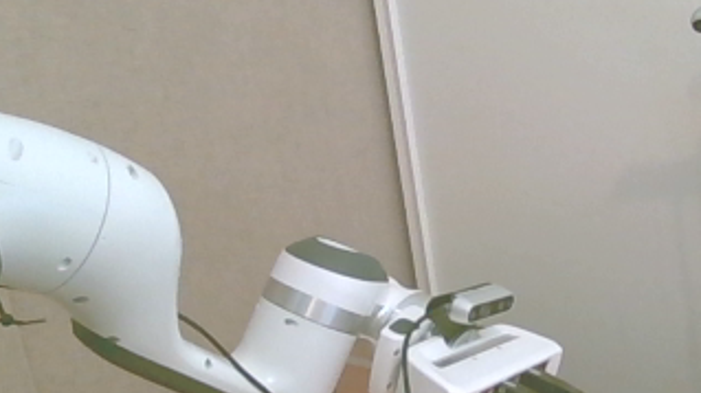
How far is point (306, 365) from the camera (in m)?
0.76
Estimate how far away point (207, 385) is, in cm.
70.1
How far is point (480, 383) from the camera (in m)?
0.74
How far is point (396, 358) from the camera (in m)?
0.76
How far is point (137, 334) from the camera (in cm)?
63.4
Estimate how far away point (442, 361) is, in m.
0.77
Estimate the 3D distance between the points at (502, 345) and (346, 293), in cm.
16.5
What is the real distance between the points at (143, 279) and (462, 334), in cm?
30.1
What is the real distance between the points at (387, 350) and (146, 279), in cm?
22.2
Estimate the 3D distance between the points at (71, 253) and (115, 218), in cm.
3.5
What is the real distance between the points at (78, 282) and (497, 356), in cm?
37.0
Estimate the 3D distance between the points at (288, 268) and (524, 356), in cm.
23.1
